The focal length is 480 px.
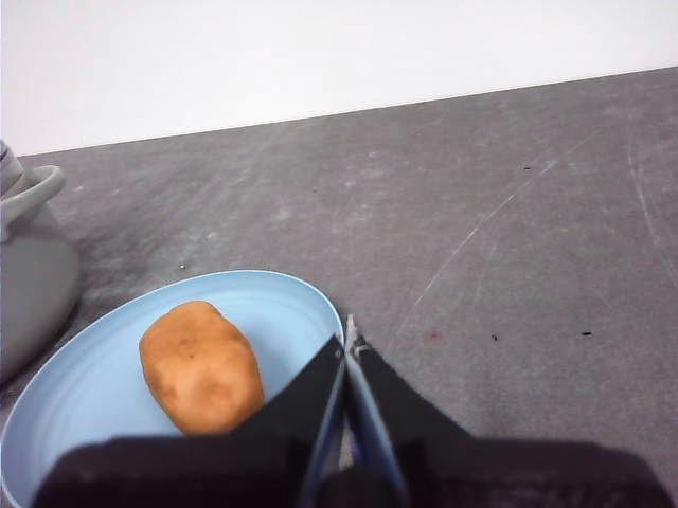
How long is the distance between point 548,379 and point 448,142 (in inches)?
14.96

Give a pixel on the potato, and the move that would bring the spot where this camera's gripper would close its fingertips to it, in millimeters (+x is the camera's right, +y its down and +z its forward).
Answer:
(202,366), offset (-74, 33, 111)

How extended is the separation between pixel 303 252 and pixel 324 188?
0.422 feet

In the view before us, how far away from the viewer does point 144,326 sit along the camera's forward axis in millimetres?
358

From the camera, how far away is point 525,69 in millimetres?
703

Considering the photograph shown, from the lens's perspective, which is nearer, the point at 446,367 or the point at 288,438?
the point at 288,438

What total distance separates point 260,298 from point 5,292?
165 millimetres

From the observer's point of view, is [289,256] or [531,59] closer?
[289,256]

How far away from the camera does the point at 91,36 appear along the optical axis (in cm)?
76.6

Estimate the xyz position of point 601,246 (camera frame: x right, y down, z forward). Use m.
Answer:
(0.189, -0.005, 0.358)

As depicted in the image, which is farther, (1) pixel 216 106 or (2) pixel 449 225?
(1) pixel 216 106

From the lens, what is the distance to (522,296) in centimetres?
32.7

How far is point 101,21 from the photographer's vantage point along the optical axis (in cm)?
75.1

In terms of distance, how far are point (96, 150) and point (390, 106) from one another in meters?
0.516

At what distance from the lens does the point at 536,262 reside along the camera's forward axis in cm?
35.4

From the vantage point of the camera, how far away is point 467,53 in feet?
2.305

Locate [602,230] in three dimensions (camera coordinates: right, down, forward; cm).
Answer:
(19.8, -1.7, 37.3)

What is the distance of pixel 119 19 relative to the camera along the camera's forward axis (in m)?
0.745
